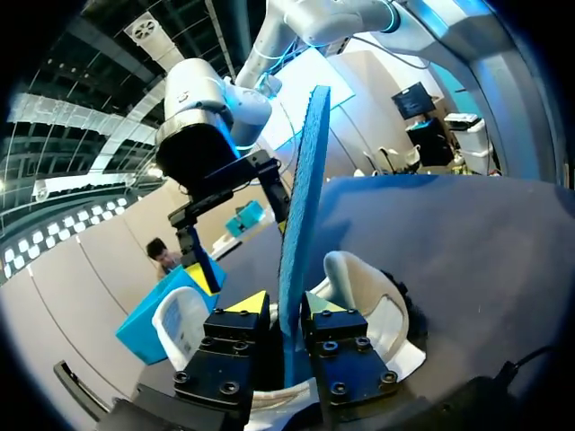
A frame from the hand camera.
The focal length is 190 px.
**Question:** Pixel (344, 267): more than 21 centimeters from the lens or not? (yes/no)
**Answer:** No

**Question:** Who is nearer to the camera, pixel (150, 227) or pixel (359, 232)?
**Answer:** pixel (359, 232)

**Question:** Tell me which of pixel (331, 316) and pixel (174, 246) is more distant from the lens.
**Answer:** pixel (174, 246)

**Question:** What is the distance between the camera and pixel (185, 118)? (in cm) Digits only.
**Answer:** 12.4

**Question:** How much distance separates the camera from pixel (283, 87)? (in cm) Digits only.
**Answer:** 154.4

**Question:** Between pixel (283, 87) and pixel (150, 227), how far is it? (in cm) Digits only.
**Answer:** 229.5

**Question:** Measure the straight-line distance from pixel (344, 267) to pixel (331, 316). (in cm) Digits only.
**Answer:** 3.6

